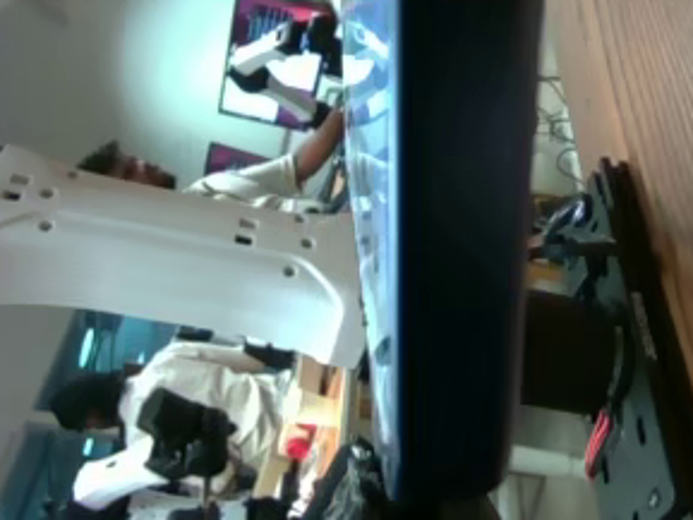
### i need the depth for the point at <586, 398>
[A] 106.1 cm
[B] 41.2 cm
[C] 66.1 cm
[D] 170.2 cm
[B] 41.2 cm

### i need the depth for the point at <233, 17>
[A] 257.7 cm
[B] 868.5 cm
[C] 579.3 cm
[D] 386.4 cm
[D] 386.4 cm

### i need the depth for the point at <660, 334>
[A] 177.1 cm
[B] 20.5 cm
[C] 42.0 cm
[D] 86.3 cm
[C] 42.0 cm

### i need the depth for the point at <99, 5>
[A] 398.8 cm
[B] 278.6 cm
[A] 398.8 cm

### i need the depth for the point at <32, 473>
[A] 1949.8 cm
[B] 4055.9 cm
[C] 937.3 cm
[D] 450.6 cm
[D] 450.6 cm

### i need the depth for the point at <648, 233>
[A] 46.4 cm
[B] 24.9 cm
[A] 46.4 cm

